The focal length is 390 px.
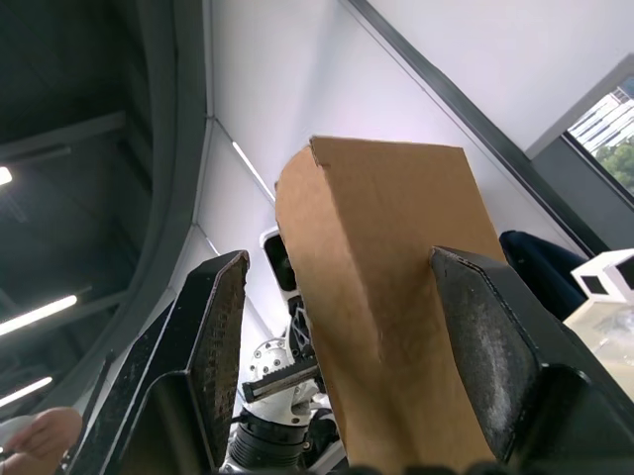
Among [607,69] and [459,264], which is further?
[607,69]

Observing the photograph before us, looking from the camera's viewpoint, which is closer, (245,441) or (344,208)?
(344,208)

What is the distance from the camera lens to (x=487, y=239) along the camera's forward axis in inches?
4.81

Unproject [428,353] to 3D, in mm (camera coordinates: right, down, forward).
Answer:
(27, 29, 94)

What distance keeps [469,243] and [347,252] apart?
0.043 m

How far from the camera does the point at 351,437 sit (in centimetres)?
10.1

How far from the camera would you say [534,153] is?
0.950 m

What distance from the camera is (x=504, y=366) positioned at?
0.066m

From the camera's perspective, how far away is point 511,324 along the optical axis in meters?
0.064

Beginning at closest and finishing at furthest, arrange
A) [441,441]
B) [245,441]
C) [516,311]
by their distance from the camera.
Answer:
1. [516,311]
2. [441,441]
3. [245,441]

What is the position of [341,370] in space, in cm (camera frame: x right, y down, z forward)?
(0.6, 3.6, 10.2)

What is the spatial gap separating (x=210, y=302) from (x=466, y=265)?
0.170ft

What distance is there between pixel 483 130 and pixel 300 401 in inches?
35.02

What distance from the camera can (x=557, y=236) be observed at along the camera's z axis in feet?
3.150

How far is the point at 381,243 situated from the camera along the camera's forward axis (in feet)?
0.324

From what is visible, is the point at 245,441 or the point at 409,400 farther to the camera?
the point at 245,441

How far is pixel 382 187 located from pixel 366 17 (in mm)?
1113

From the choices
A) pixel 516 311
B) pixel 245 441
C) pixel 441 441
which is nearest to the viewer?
pixel 516 311

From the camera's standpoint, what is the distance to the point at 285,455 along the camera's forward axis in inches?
12.32

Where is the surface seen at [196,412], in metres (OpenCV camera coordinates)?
(-0.020, 0.029, 0.063)

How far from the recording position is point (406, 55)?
40.02 inches

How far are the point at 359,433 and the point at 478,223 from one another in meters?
0.073
